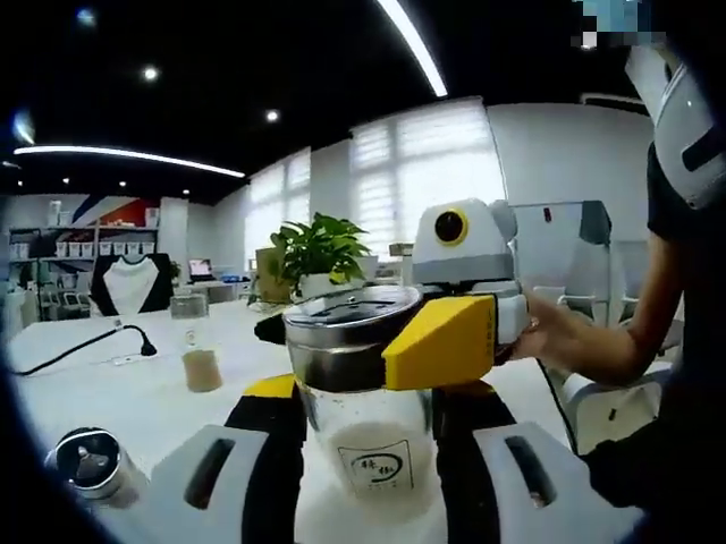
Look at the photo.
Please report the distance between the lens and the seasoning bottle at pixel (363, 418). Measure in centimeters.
Depth: 7.3 centimeters.
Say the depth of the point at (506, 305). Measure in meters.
Somewhere near 0.085 meters.
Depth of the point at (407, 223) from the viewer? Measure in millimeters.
The depth is 2452 millimeters.
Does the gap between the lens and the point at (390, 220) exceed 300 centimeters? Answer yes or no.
No
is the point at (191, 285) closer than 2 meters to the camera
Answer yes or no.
No
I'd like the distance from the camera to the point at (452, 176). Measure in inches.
Somewhere near 86.5 inches.
